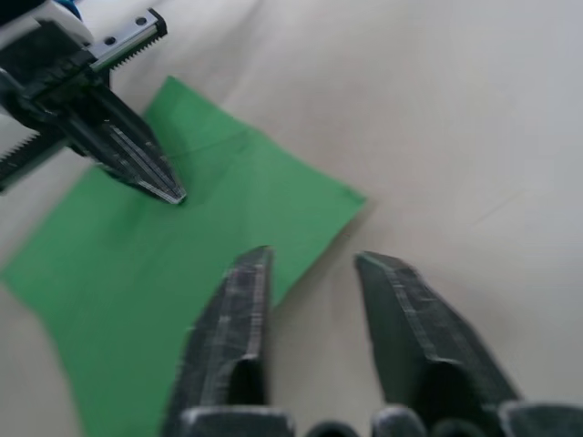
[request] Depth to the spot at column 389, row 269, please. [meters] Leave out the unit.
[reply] 0.080
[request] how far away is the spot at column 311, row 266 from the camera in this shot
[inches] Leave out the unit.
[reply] 5.4
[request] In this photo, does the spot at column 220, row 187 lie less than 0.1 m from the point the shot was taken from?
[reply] no
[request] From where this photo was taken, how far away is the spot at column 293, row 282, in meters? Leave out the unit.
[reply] 0.133
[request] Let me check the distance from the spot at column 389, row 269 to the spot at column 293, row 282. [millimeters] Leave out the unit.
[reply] 58
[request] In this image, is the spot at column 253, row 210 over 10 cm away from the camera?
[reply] yes
